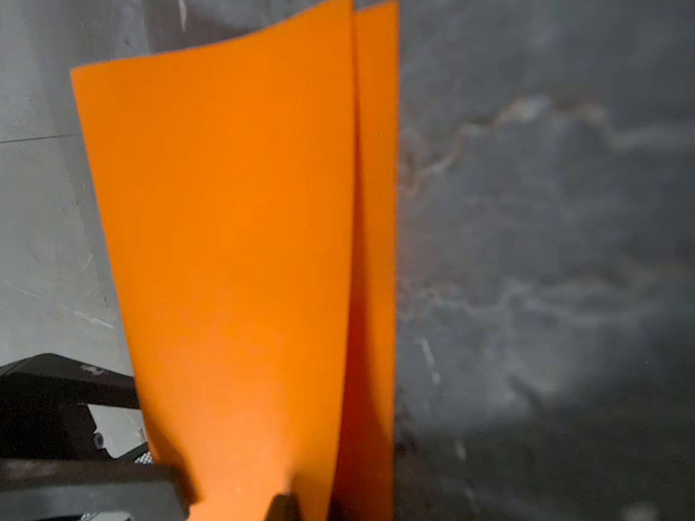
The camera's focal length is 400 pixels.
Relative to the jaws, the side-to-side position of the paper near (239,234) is 1.1cm left.
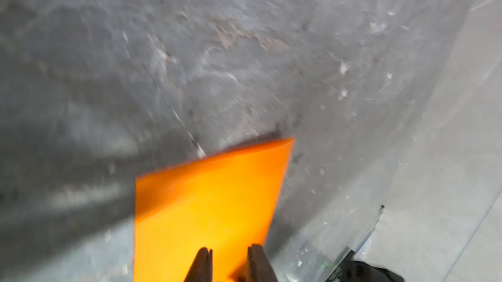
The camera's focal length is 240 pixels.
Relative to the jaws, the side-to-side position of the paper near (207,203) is 1.0cm left.
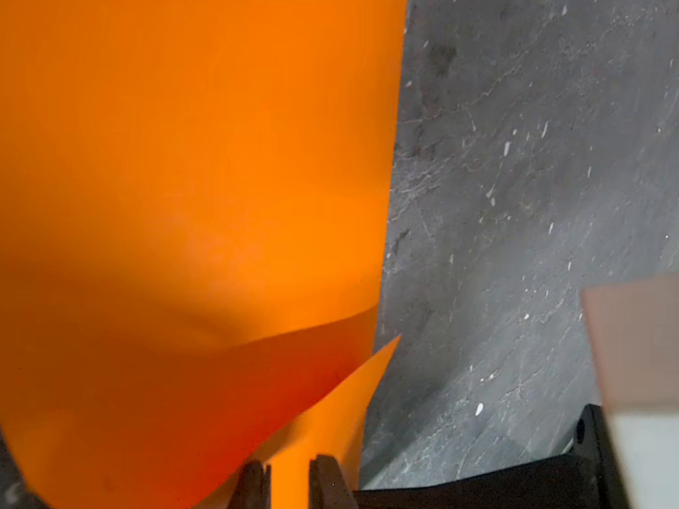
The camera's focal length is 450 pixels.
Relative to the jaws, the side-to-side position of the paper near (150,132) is 2.3cm left.
